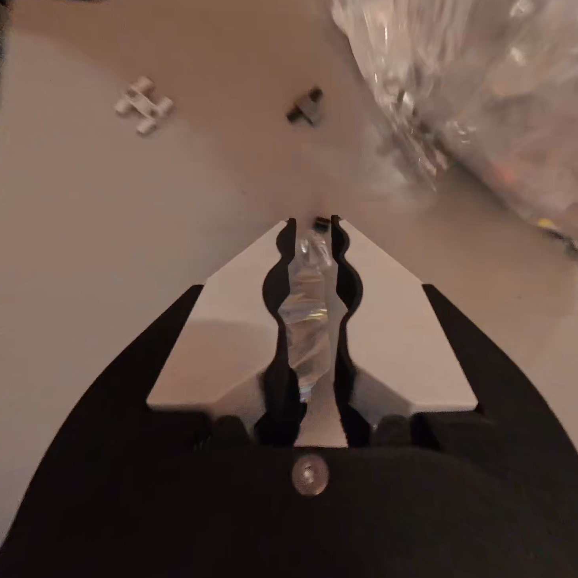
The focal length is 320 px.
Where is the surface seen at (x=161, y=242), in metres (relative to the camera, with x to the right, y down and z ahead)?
(-0.070, -0.028, 0.185)

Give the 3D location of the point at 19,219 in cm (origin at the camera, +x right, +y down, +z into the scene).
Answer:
(-14.8, -4.1, 18.7)

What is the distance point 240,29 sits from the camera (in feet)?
0.551

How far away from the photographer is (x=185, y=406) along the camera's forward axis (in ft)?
0.223

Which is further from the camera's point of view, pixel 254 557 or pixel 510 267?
pixel 510 267

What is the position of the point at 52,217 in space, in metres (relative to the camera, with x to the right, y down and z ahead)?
(-0.130, -0.042, 0.186)

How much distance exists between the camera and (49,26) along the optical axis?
173mm

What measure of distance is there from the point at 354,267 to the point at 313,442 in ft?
0.436

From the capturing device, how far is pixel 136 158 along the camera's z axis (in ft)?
0.590

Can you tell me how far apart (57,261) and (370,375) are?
19.1 cm

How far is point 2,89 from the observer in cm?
17.9

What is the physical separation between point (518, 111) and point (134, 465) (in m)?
0.135

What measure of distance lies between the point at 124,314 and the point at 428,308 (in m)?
0.167

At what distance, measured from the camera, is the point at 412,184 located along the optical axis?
173 mm

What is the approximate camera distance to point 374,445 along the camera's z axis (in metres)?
0.059

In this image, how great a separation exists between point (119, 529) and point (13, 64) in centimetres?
24.0

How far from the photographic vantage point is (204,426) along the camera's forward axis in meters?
0.066

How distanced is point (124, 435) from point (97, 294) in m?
0.150

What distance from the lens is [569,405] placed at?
0.602ft
